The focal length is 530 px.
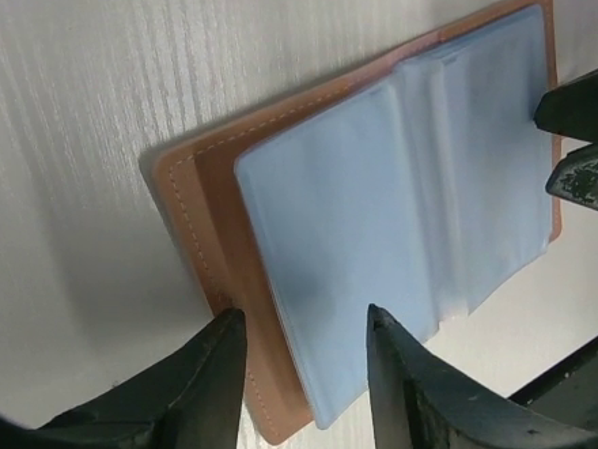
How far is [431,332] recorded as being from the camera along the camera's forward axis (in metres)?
0.194

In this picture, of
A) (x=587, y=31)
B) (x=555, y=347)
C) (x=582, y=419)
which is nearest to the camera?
(x=587, y=31)

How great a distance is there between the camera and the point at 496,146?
18.6cm

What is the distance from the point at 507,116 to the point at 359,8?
7.0 centimetres

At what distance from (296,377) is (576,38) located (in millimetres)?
169

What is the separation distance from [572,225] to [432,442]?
0.698 ft

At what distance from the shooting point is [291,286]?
0.149 m

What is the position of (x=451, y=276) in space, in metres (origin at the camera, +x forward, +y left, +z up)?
(0.189, -0.055, -0.019)

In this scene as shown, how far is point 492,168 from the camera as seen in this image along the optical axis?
0.187m

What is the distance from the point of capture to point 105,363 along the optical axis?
0.435 ft

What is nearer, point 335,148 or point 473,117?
point 335,148

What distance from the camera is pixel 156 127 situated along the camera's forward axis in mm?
126

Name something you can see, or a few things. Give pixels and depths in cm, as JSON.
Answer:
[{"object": "card holder", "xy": [401, 197], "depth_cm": 16.5}]

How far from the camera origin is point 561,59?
0.207 m

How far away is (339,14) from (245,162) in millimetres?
51

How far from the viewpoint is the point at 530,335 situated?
25.2 centimetres

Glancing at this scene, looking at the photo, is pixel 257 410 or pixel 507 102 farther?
pixel 507 102

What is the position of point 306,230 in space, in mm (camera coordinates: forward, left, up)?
(147, -2, -2)
